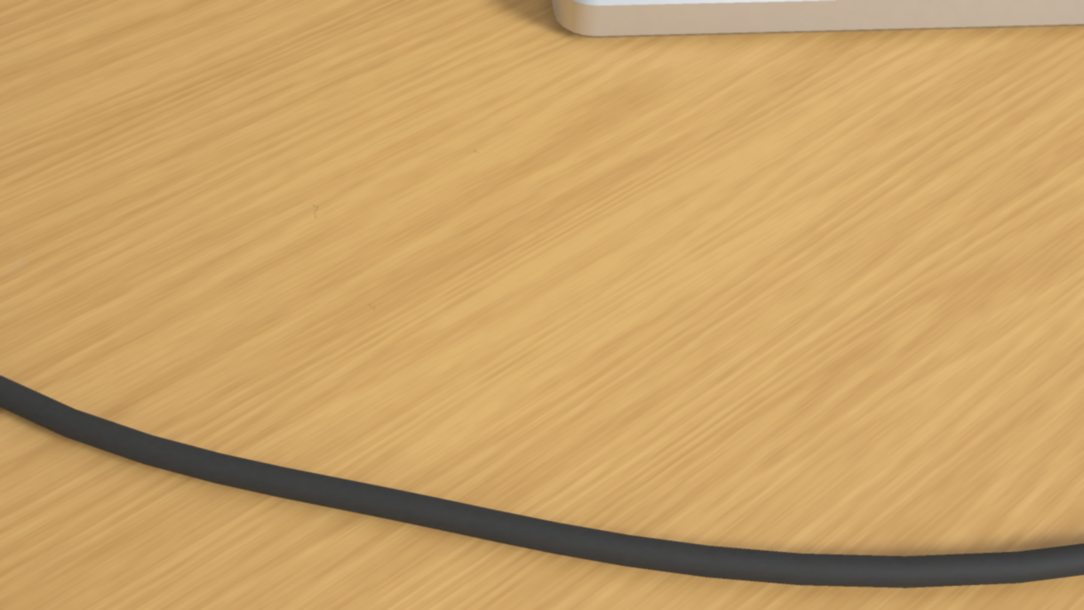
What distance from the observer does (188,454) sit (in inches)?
7.73

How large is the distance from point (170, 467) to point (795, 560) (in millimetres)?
97

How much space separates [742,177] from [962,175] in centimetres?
4.5

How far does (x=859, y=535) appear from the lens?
0.197 meters

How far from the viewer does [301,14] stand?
279mm

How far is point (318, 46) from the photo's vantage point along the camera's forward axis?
0.272 m

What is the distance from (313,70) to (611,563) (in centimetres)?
13.1

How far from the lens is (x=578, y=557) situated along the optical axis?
19.1 centimetres

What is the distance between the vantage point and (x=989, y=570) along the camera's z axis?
0.619 feet

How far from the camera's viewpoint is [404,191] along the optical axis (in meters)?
0.243

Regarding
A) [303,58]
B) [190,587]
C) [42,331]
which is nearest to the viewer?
[190,587]

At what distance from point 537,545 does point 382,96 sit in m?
0.112

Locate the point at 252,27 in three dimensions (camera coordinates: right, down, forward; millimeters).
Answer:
(-64, -61, 275)

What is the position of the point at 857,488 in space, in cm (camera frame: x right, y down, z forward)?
(5.1, 3.0, 20.3)

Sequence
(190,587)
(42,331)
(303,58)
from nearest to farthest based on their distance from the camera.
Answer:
(190,587), (42,331), (303,58)

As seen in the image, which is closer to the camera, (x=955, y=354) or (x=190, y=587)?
(x=190, y=587)

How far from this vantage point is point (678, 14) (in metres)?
0.272

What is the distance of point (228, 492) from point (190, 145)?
3.27 inches

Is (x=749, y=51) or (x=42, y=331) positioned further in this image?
(x=749, y=51)

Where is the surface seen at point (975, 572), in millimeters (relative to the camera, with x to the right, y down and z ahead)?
(65, 40, 188)

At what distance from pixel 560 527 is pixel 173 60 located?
141 mm

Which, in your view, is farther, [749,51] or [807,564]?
[749,51]

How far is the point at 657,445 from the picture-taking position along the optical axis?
0.207 meters
